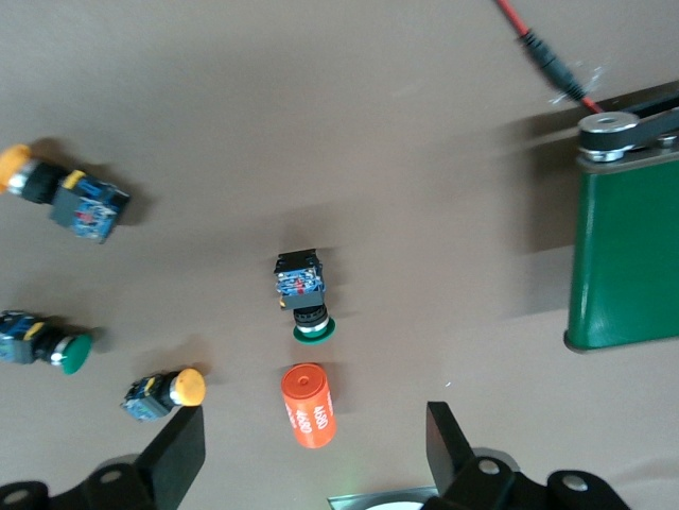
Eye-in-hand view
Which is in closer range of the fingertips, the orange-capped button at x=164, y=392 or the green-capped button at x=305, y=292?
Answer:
green-capped button
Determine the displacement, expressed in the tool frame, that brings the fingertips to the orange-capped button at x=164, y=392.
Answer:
left: 0.169 m, down: 0.092 m and forward: 0.238 m
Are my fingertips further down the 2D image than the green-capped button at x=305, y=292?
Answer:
yes
